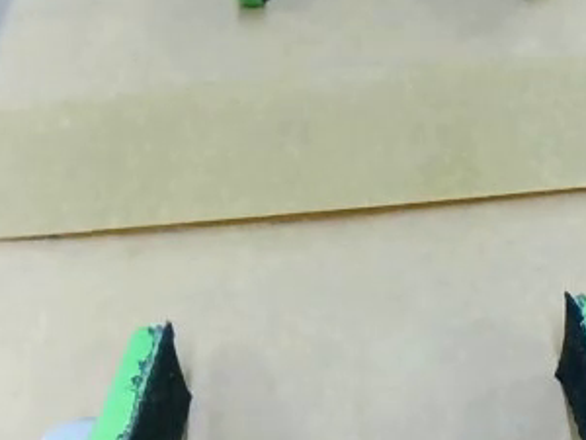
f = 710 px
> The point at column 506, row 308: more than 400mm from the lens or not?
No
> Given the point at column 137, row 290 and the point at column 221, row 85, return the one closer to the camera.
The nearer one is the point at column 137, row 290.
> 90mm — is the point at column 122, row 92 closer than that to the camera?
No
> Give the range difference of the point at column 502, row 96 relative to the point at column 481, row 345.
34mm.
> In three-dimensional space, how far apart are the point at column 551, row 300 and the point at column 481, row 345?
Around 19mm.
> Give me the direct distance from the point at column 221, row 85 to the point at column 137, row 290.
~64mm
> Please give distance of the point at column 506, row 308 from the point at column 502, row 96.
Roughly 60mm in a straight line.
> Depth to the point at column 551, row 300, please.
It's 146mm away.
